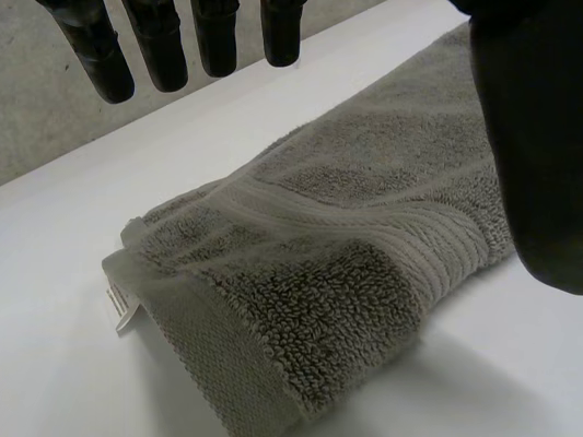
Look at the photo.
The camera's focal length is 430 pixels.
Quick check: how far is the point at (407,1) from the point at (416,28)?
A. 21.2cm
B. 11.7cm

A

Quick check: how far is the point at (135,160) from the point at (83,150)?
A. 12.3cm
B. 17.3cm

B

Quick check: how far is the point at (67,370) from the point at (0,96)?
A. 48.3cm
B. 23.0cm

A

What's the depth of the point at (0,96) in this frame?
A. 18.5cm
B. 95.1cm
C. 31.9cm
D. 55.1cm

D

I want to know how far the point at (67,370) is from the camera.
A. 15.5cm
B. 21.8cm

B

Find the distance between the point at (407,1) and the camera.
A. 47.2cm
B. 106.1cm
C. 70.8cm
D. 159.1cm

C

